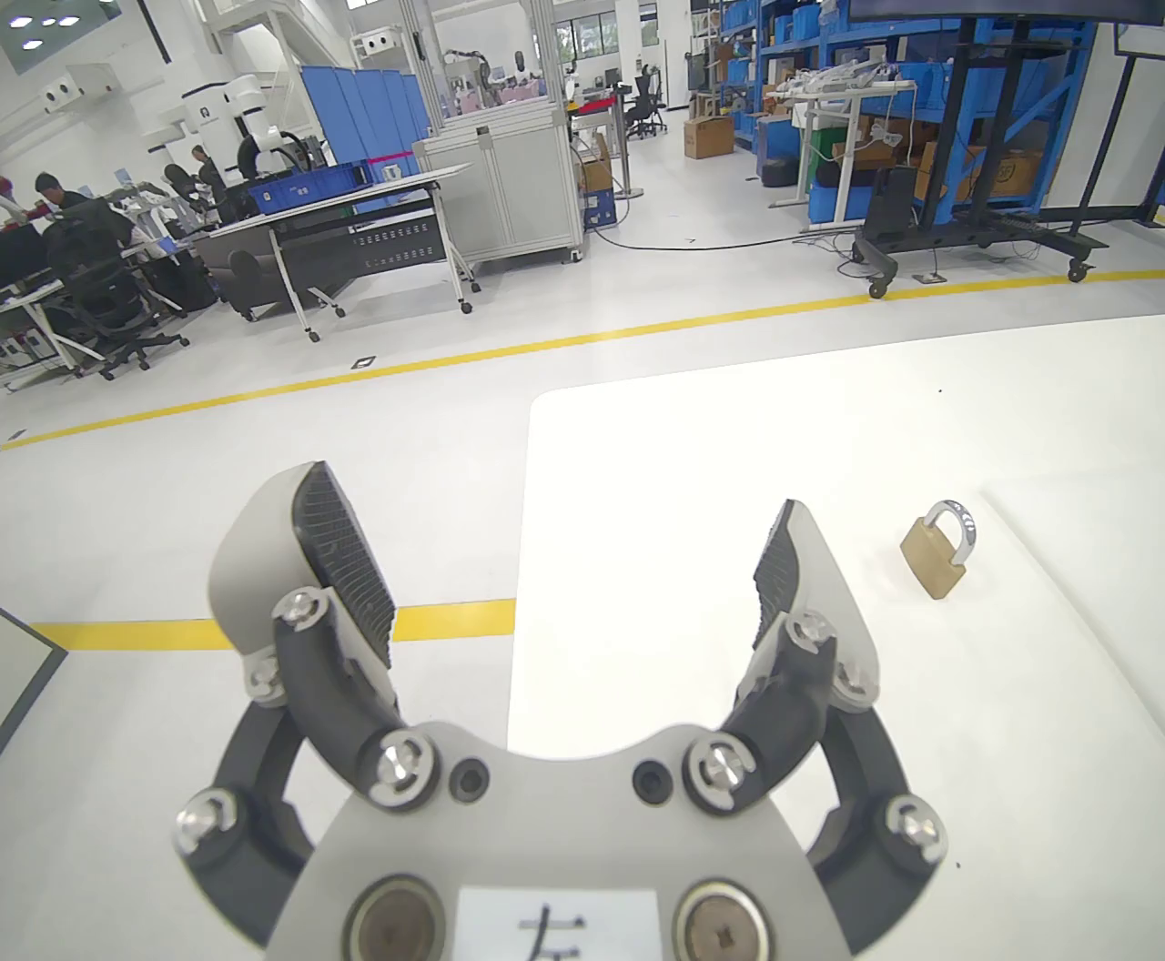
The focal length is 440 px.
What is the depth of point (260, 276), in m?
2.880
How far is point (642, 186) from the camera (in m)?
3.924
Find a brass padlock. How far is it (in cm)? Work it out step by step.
Position in the image: (934, 556)
Edges: (913, 575), (971, 517)
Size in the image = √((971 − 913)² + (575 − 517)²) = 82 px
Actual size ≈ 5.3 cm
Distance from the camera = focal length × actual size / size in the image = 440 × 5.3 / 82 = 28.4 cm
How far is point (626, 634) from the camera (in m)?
0.301
